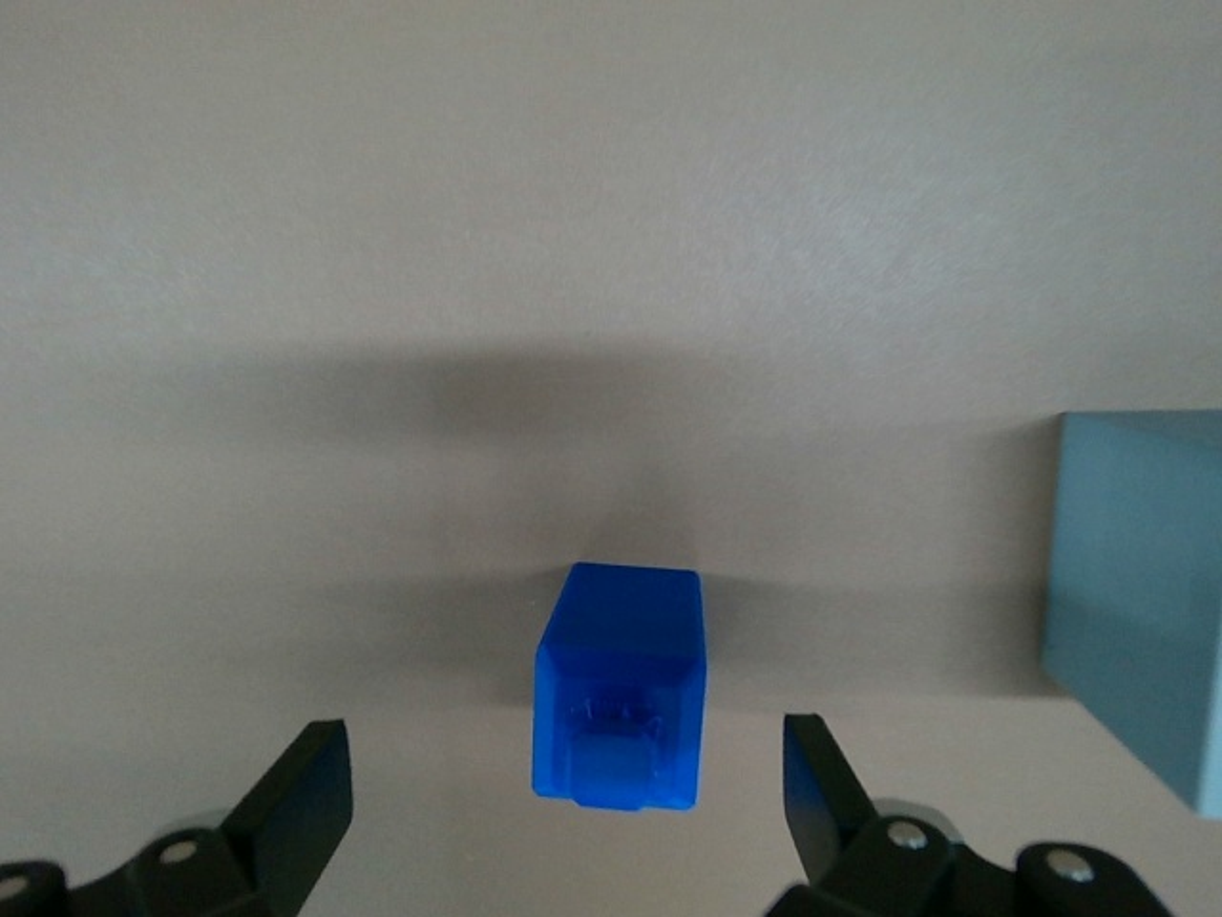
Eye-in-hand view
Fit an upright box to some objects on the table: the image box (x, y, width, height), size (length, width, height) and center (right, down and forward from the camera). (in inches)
1. blue block: [533, 564, 173, 246], [1.7, 1.6, 3.2], [0.2, 2.5, 8.8] in

